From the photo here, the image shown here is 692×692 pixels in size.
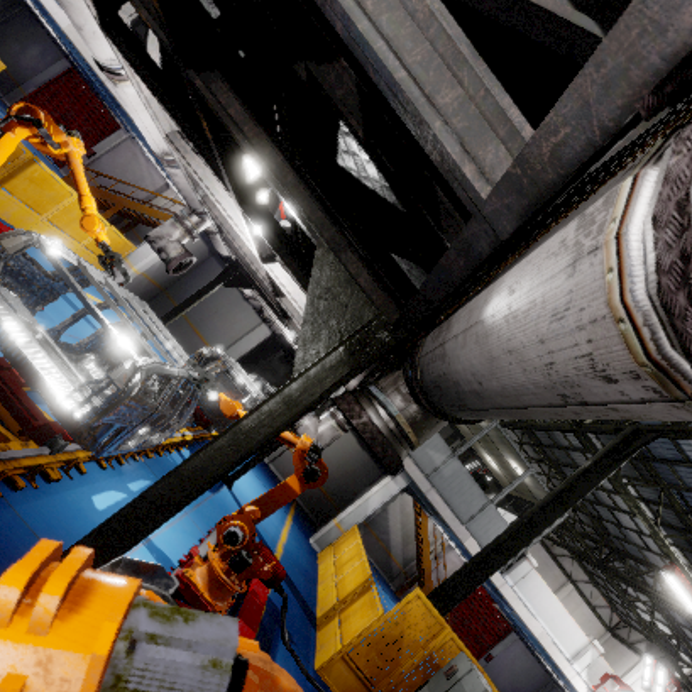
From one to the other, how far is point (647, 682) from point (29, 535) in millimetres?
28421

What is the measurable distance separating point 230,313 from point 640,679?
25.9 metres

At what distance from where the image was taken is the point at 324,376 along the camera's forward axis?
117 inches

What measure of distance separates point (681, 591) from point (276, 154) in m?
16.4

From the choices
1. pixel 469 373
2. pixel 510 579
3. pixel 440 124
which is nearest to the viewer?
pixel 440 124

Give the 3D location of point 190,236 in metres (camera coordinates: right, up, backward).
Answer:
(-2.88, 1.98, -10.89)

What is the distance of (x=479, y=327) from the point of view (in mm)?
1512

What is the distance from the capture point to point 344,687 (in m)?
8.74

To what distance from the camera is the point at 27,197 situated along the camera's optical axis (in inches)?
505

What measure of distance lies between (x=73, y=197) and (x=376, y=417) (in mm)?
13193

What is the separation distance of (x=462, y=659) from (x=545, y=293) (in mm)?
9238

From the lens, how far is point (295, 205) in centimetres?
336

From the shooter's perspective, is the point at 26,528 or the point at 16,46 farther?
the point at 16,46

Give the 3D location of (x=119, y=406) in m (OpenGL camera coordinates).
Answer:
(-2.03, -0.59, -5.07)

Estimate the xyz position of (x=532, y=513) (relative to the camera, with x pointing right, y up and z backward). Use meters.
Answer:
(3.96, -3.57, -10.80)

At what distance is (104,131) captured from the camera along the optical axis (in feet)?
101

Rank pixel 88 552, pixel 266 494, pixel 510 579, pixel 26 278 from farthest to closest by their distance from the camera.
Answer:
pixel 510 579, pixel 266 494, pixel 26 278, pixel 88 552

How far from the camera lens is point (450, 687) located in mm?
7940

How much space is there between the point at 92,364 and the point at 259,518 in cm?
398

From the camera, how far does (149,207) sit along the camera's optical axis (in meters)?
29.6

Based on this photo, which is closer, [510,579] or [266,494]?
[266,494]

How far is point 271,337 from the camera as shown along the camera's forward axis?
75.6 feet

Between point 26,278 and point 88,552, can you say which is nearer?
point 88,552
